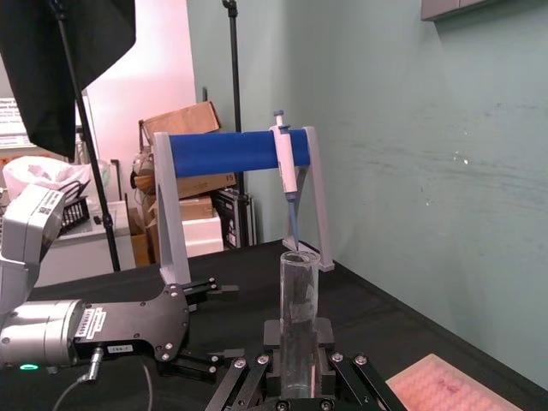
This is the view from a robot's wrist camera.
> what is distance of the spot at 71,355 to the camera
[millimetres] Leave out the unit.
287
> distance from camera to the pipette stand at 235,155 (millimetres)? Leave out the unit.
579
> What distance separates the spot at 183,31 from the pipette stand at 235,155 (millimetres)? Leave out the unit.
2273
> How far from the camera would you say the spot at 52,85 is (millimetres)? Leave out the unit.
948
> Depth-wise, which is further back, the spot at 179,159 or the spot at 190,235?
spot at 190,235
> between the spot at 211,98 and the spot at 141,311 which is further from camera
spot at 211,98
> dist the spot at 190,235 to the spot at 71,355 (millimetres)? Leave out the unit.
1429
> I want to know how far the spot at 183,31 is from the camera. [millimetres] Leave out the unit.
2412
